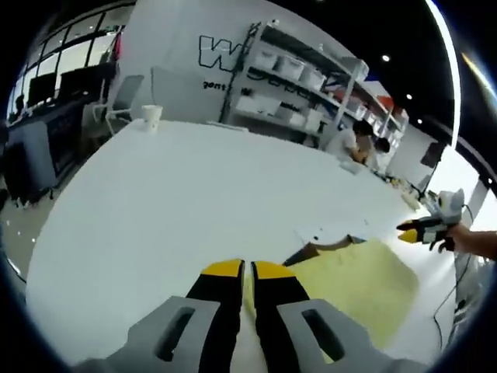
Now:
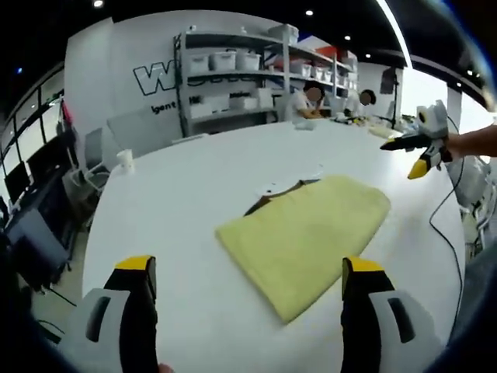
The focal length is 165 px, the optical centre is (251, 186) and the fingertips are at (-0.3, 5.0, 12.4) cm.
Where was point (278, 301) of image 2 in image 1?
out of view
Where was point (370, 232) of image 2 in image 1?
[399, 321]
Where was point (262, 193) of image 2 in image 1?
[308, 238]
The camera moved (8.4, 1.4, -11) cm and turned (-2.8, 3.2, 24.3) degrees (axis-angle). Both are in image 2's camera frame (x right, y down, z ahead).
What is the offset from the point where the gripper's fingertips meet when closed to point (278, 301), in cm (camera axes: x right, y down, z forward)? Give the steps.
Match in image 1: out of view, so can't triangulate
Depth by eye: about 16.7 cm
Right of the camera: about 3.4 cm
Down from the camera: about 14.4 cm
Offset = (right, down, depth) - fingertips = (3.4, 14.4, 16.7) - (-0.3, 5.0, 12.4) = (3.7, 9.4, 4.3) cm
Is that point where the fingertips would close? no
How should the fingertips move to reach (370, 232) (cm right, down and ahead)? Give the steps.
Match in image 1: (399, 321)
Lens distortion: too large to triangulate
Depth by eye: about 24.9 cm
Right of the camera: about 23.1 cm
Down from the camera: about 9.0 cm
Offset = (right, down, depth) - fingertips = (23.1, 9.0, 24.9) - (-0.3, 5.0, 12.4) = (23.4, 4.0, 12.5) cm
Is that point where the fingertips would close? no
